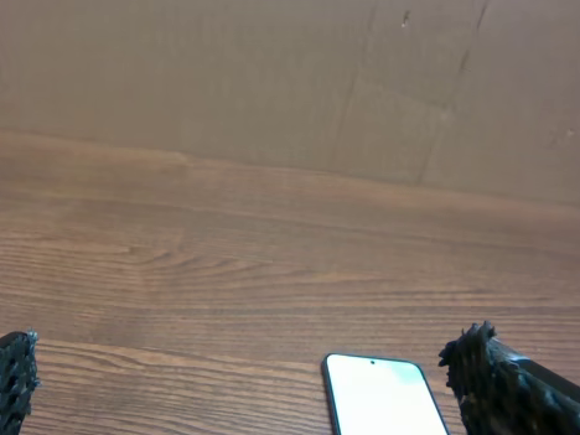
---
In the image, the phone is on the right.
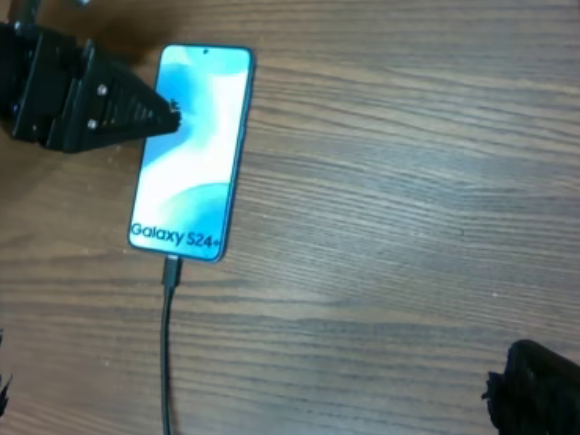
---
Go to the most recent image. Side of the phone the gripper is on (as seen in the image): right
